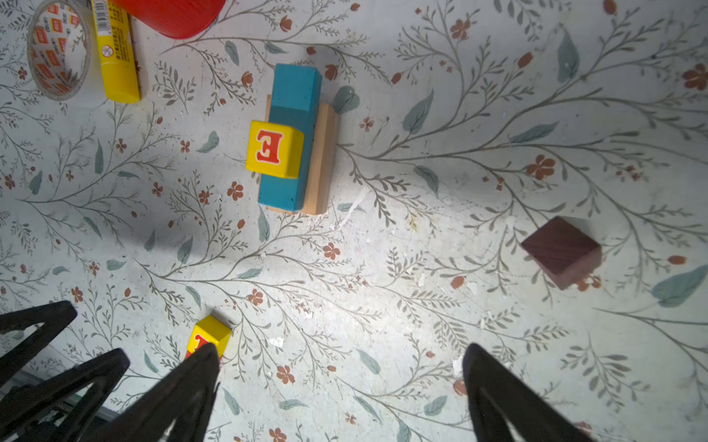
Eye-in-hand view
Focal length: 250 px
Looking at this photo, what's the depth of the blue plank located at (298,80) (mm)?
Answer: 163
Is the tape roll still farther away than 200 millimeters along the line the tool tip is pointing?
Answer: yes
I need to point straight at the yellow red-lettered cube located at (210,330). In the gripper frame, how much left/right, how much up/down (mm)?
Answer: left 122 / down 110
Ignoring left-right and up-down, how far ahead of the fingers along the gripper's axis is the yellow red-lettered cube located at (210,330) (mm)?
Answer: 106
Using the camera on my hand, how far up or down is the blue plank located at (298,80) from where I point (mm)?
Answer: up 89
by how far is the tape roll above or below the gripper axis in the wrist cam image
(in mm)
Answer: up 124
